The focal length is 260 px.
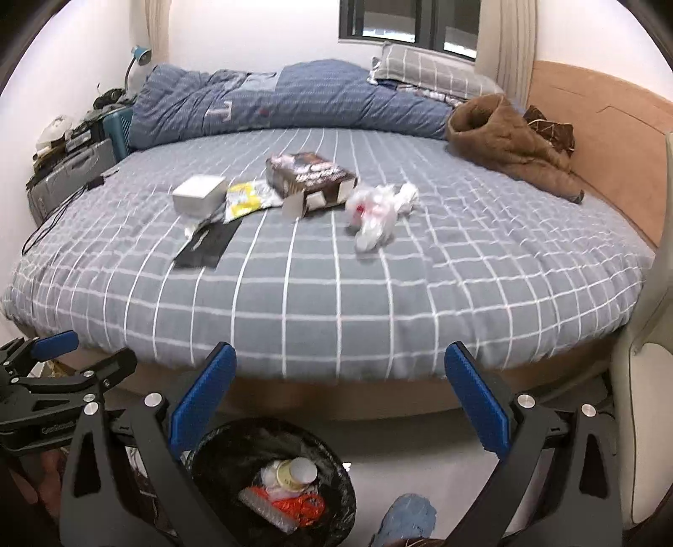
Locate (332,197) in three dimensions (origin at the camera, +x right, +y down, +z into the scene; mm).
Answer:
(-15, -109, 355)

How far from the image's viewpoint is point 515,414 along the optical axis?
59 mm

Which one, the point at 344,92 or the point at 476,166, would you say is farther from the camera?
the point at 344,92

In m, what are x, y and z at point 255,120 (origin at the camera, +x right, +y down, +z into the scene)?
(-0.345, -0.612, 0.861)

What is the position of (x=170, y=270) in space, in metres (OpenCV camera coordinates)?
(-0.203, -0.004, 0.256)

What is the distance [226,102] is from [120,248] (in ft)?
2.809

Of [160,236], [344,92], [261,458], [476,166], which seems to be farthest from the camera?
[344,92]

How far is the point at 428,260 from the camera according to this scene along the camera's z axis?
0.942 feet

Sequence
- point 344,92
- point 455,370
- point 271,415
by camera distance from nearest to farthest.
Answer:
point 455,370 < point 271,415 < point 344,92

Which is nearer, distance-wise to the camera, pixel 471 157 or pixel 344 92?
pixel 471 157

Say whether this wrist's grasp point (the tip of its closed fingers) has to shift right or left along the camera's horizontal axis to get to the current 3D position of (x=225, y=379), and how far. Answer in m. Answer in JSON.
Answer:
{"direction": "left", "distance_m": 0.050}

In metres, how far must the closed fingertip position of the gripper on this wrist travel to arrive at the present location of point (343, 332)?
0.100

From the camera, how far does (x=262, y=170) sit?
512mm

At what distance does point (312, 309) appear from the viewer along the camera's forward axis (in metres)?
0.233

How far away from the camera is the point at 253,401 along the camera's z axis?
335 mm

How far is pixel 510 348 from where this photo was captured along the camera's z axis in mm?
236

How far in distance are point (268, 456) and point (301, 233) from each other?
1.632 ft

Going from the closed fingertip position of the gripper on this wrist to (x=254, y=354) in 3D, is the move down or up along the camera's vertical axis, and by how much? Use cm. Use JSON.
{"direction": "down", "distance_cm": 3.7}

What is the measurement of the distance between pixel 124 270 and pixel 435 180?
57.1 centimetres

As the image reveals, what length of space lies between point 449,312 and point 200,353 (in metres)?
0.251

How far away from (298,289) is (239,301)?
59mm

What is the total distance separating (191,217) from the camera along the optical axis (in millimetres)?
352

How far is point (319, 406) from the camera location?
0.340m

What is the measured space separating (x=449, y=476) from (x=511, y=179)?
0.824m

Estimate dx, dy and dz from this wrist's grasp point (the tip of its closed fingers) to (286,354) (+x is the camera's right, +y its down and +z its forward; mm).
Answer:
(-52, 36, 95)

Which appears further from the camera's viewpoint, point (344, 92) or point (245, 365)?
point (344, 92)

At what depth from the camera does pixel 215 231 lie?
0.323m
